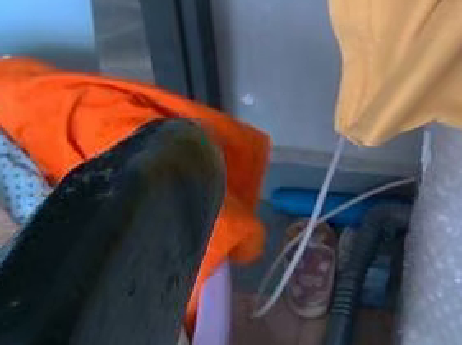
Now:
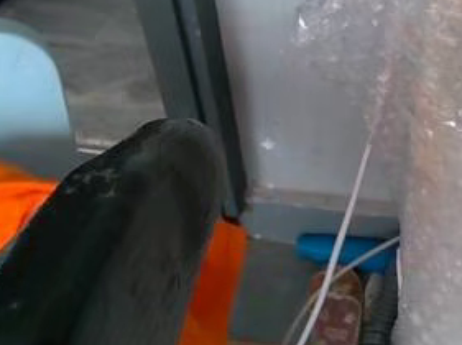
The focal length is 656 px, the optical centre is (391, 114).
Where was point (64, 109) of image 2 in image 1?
[92, 21]
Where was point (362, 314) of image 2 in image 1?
[336, 263]
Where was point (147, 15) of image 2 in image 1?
out of view
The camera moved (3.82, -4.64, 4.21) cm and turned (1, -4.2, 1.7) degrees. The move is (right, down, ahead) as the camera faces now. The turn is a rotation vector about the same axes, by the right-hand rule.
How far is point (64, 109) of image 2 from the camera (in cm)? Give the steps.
In image 1: (92, 21)
Lens distortion: small
Corrected for the turn = (92, 21) rotated by (-1, 4.2, -1.7) degrees = (147, 43)
Shift in x = 147 - 64 = 83 px
Pixels from centre = 147 - 391 = -244 px
Depth = (focal length × move right - pixels from centre × move ahead) / shift = (656 × 3.82 - (-244) × 4.21) / 83 = (2505.92 - (-1027.24)) / 83 = 3533.16 / 83 = 42.6 cm
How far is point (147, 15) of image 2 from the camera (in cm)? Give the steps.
In image 1: out of view, so can't triangulate
Estimated depth ≈ 80.6 cm
